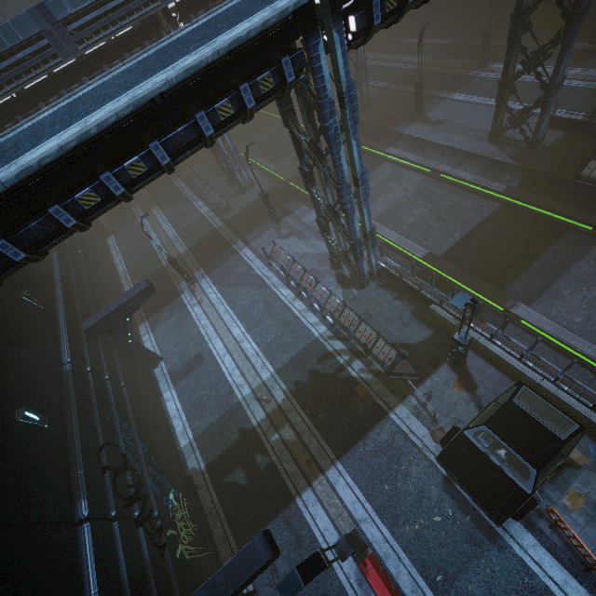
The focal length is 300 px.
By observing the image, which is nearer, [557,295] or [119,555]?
[119,555]

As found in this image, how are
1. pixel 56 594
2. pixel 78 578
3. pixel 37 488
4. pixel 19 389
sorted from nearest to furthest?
pixel 56 594, pixel 78 578, pixel 37 488, pixel 19 389

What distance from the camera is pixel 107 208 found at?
7.64 metres

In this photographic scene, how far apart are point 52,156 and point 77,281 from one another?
45.1 ft

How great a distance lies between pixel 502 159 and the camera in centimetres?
1873

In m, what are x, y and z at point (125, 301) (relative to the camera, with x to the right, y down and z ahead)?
(-8.30, 0.16, 14.31)

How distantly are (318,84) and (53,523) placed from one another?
44.6ft

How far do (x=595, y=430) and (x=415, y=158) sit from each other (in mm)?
19004

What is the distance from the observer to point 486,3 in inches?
1030

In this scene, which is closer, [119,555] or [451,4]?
[119,555]

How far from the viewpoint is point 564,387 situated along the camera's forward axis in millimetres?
10570

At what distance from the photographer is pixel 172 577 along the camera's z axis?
897cm

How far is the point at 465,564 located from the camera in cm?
941

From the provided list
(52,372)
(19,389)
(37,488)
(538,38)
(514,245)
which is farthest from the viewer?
(538,38)

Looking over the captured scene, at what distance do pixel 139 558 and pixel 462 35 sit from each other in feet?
146

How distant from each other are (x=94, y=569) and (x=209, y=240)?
19.8m

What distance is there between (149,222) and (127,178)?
23.5 meters

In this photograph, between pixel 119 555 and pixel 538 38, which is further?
pixel 538 38

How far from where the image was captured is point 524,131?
17984 millimetres

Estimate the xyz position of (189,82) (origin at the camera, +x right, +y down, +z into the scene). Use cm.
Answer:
(-248, -493, 682)

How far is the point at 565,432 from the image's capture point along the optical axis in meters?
9.01

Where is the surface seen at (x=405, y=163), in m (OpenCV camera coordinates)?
(8.25, -10.32, 22.84)

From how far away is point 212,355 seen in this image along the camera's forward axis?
17062mm
